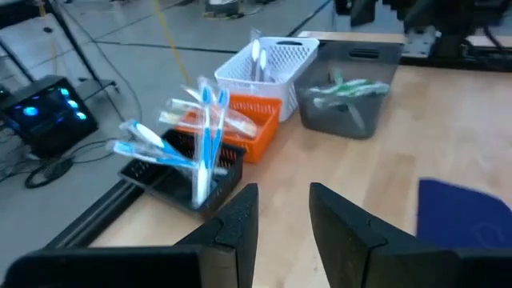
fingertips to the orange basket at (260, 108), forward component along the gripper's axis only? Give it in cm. 34.8 centimeters more.
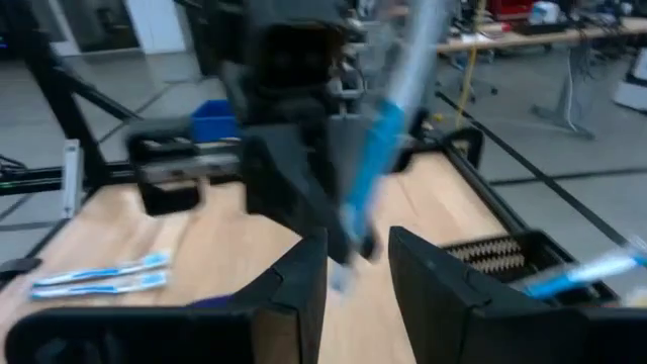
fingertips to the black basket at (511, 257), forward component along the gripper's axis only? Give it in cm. 25.1 centimeters more.
